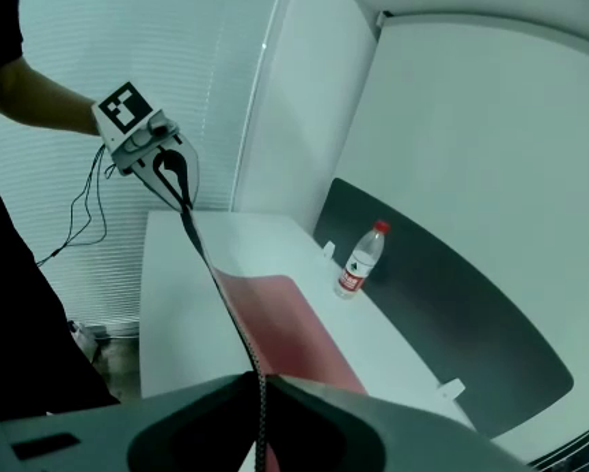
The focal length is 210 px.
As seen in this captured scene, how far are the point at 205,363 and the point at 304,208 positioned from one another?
0.881 meters

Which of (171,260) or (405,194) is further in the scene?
(405,194)

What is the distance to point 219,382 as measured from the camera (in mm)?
76

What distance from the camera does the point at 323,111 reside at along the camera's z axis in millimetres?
852

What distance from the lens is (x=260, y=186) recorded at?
89.2 cm

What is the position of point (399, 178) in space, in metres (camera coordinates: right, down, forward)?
(0.379, -0.212, 0.727)

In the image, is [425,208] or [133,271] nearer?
[425,208]

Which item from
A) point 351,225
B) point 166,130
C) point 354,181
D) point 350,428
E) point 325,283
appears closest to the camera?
point 350,428

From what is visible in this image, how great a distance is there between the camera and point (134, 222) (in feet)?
2.328

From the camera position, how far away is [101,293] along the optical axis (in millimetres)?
742

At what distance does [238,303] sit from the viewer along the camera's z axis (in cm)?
42.3

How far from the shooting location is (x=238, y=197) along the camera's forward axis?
866 millimetres

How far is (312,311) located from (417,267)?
11.24 inches

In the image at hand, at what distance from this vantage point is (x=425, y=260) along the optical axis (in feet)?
1.545

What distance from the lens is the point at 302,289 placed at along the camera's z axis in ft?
1.800

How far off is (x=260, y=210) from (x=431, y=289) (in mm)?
736

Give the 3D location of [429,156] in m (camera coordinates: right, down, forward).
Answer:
(0.448, -0.269, 0.634)

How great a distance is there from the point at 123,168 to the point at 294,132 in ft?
2.417

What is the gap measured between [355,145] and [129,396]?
5.321ft

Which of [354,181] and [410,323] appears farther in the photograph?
[354,181]

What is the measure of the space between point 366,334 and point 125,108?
629 millimetres

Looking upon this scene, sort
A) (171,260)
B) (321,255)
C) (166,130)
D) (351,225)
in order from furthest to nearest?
(321,255)
(351,225)
(171,260)
(166,130)

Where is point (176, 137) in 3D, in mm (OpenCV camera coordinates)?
(-165, -150, 265)
